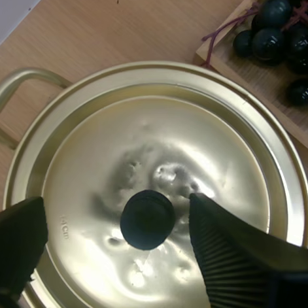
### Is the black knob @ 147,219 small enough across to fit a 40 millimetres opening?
yes

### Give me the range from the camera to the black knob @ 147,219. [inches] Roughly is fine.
Its depth is about 5 inches.

